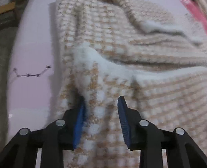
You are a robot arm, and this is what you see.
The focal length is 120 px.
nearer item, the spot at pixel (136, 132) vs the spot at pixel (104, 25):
spot at pixel (136, 132)
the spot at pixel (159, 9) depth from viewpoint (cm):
20
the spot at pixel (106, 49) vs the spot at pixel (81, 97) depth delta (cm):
2
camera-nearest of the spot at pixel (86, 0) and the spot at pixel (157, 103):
spot at pixel (157, 103)
